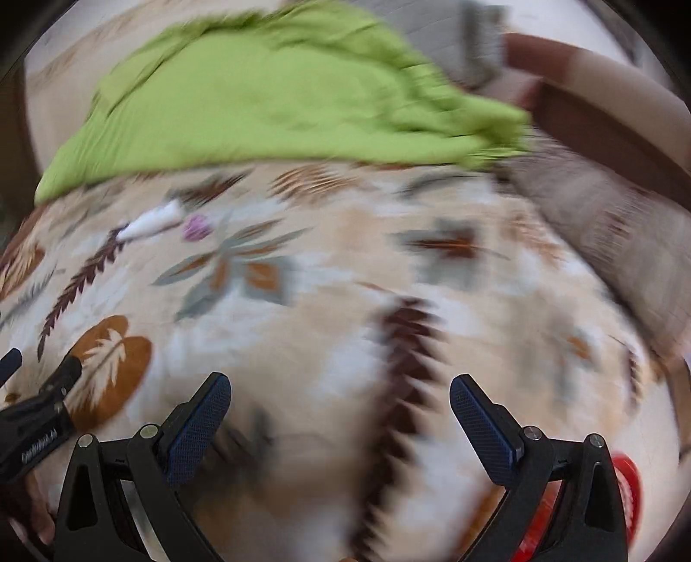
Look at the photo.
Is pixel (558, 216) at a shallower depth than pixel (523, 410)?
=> No
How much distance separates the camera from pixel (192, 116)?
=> Roughly 36.8 cm
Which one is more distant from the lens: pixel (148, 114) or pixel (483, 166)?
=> Pixel (483, 166)
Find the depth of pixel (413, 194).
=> Roughly 37.4 cm
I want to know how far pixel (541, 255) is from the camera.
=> Roughly 30.2 cm
